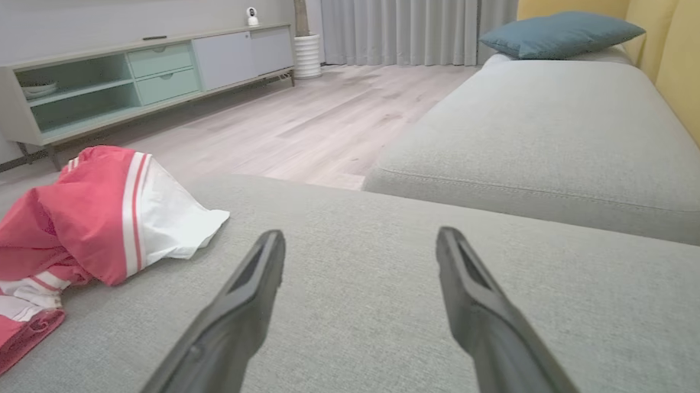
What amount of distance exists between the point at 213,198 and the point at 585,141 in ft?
1.992

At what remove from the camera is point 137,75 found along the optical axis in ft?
6.921

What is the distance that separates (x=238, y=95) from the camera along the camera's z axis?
3.122 metres

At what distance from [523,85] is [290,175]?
0.910m

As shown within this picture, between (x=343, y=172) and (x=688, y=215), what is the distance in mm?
1162

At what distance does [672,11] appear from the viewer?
120.6 centimetres

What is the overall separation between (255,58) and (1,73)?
1.573m

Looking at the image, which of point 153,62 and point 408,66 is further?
point 408,66

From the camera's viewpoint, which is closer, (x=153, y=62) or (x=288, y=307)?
(x=288, y=307)

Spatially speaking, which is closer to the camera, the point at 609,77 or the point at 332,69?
the point at 609,77

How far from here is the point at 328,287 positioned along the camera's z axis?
0.326 meters

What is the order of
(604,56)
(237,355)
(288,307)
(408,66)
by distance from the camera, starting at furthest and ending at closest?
(408,66)
(604,56)
(288,307)
(237,355)

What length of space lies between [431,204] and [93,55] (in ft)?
7.047

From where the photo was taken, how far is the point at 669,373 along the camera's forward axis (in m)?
0.219

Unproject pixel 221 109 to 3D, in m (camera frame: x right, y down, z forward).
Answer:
(-0.919, -0.620, 2.717)

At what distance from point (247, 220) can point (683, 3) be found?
1405 millimetres

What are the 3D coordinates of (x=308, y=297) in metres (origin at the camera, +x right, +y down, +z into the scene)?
(-0.035, 0.086, 0.316)

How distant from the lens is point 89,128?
1.922 metres

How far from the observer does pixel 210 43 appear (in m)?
2.490

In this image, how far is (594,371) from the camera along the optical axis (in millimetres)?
226

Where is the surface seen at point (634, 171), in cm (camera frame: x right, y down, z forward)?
(42.0, -3.7, 54.4)

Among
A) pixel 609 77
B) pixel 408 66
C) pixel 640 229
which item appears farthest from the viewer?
pixel 408 66

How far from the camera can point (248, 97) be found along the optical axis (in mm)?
3040
